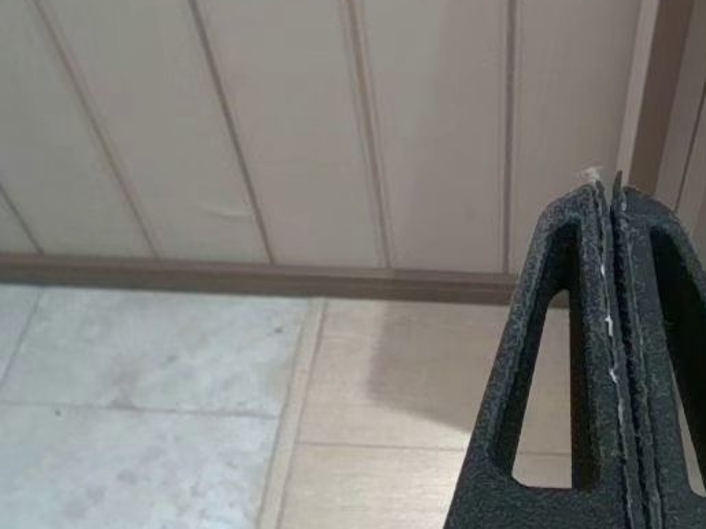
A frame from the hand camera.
Compare the depth of point (485, 174) and point (373, 299). Which is farther? Answer in a sentence.
Answer:
Given point (485, 174) and point (373, 299), the farther one from the lens is point (373, 299).
Camera-to-point (98, 289) range? Tell me briefly.
Answer:
Judging by eye, point (98, 289) is 43.6 in from the camera.
I need to know: is point (581, 121) nearer the camera than point (114, 346) is? Return a boolean.
Answer:
true
Compute the depth of point (167, 54) in camera coordinates. Tell me briefly.
Answer:
The z-distance from the camera to point (167, 54) is 31.8 in.
Does point (289, 293) sit beyond the 20 in mark from the camera? Return a boolean.
Answer:
true
Calculate the distance from point (289, 293) to point (98, 289). Tell me briefly.
Answer:
The distance from point (289, 293) to point (98, 289) is 8.9 in.
